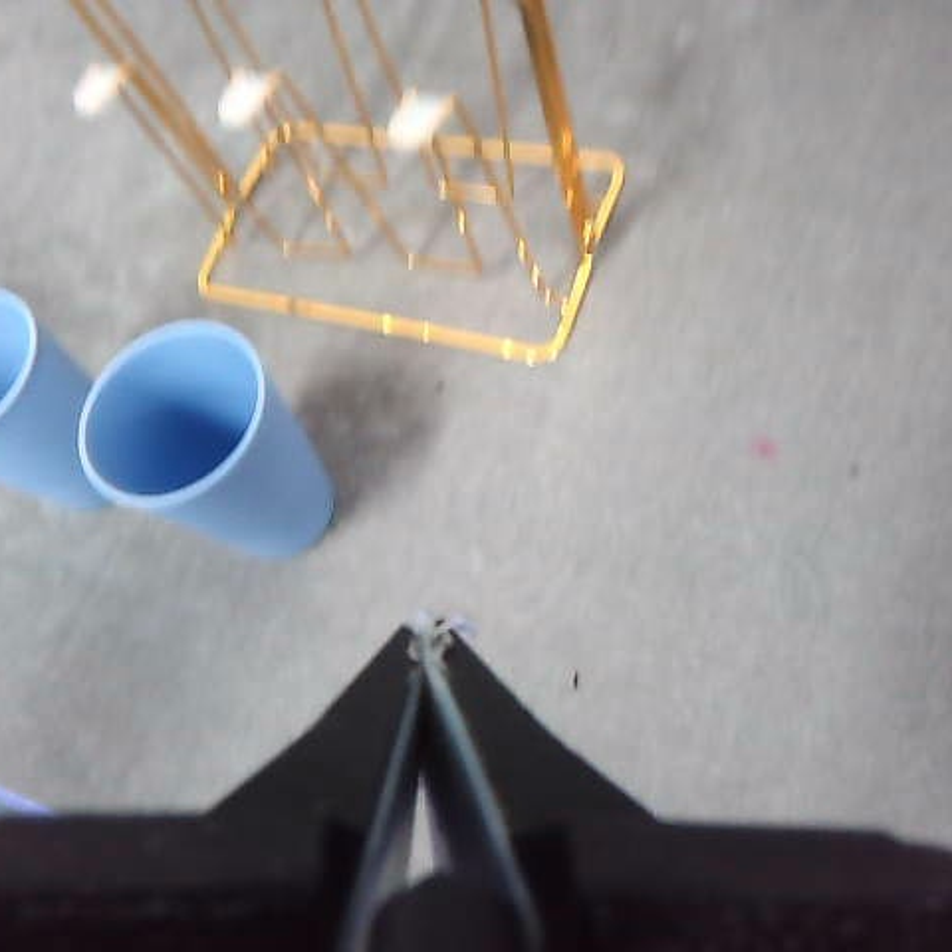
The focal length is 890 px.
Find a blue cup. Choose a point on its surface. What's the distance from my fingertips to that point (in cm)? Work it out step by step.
Where the fingertips would meet: at (433, 645), depth ≈ 13.4 cm
Blue cup: at (191, 441), depth ≈ 42.7 cm
Forward = object depth − fingertip depth = 42.7 − 13.4 = 29.3 cm
Right of the fingertips ≈ -11.6 cm
Down from the fingertips ≈ -4.1 cm
Straight-line distance = √(forward² + right² + down²) = √(29.3² + (-11.6)² + (-4.1)²) = 31.8 cm
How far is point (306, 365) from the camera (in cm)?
48.8
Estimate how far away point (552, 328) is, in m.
0.455
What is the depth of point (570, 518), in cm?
41.0
